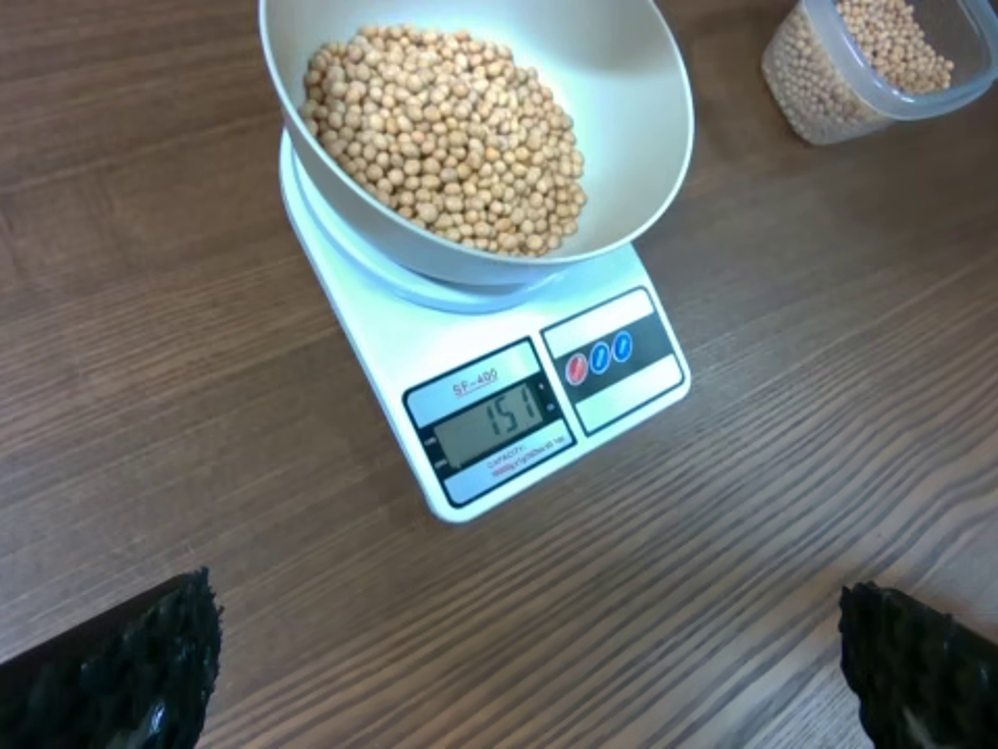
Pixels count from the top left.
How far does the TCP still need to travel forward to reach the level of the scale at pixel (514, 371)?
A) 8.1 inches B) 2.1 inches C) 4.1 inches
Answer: A) 8.1 inches
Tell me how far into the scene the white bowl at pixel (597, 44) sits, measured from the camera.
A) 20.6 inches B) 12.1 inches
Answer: B) 12.1 inches
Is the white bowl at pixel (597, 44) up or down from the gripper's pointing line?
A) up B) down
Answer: A) up
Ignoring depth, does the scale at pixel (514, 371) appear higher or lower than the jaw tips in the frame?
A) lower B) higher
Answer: B) higher
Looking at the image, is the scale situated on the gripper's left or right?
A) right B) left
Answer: B) left
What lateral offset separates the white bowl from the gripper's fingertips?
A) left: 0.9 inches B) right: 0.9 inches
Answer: B) right: 0.9 inches
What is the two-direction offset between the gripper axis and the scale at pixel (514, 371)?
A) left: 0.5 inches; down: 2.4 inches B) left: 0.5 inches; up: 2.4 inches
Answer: A) left: 0.5 inches; down: 2.4 inches
